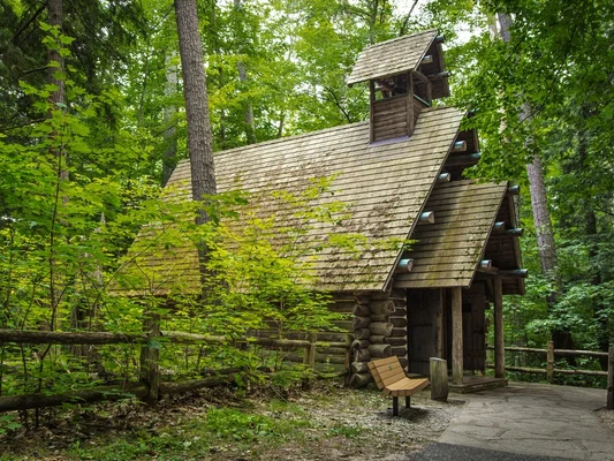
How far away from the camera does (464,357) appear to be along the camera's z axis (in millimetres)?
15224

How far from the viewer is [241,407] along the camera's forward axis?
760 cm

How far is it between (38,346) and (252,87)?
1659 centimetres

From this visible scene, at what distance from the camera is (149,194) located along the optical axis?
947 cm

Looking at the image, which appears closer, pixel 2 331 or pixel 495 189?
pixel 2 331

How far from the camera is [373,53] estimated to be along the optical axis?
15674 mm

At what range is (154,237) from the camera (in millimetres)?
6264

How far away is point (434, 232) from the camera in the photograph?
1296cm

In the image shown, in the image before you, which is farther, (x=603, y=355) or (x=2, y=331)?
(x=603, y=355)

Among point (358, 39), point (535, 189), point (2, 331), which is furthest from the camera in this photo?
point (358, 39)

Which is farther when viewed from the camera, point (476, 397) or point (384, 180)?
point (384, 180)

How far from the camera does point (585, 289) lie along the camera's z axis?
15.6 metres

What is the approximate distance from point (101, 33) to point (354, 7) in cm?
1420

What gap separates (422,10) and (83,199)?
18866 mm

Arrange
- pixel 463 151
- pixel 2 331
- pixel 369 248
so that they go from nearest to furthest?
pixel 2 331
pixel 369 248
pixel 463 151

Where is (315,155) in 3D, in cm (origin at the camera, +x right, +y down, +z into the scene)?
(24, -228, 1611)

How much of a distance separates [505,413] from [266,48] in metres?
20.3

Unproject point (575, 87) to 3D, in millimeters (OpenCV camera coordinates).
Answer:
(3763, -2011, 7480)

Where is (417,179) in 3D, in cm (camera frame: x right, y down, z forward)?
(266, -123, 1281)

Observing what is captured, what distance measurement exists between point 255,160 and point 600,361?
12.8 m

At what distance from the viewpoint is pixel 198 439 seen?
569cm

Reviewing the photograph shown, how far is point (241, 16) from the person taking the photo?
59.4 ft

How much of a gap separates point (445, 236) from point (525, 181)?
3.41m
